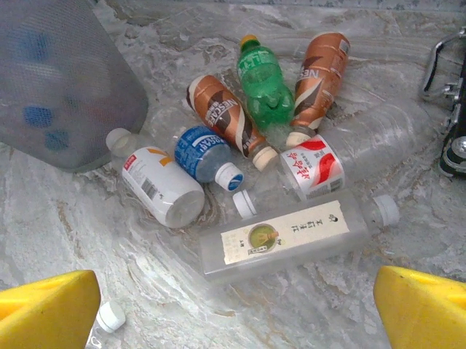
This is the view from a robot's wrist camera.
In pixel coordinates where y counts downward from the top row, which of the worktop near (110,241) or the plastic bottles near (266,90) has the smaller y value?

The plastic bottles

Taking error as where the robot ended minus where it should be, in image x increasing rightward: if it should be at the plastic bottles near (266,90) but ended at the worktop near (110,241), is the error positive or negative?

Negative

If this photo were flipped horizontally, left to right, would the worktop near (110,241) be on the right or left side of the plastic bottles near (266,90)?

Right

